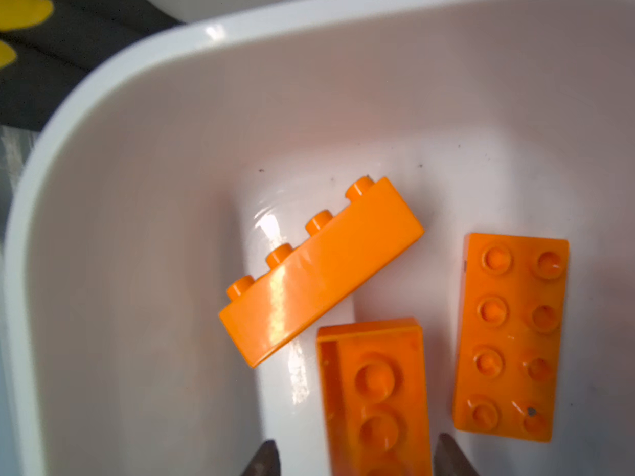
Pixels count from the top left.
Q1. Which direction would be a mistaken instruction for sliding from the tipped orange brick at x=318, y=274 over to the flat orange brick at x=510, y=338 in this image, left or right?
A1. left

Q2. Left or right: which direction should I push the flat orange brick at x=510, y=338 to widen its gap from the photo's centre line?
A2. right

